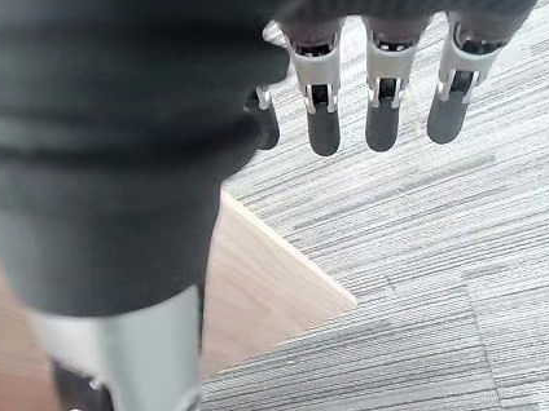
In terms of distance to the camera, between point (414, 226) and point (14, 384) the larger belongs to point (414, 226).
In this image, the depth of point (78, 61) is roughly 2 inches.
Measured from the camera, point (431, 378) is 21 inches away.
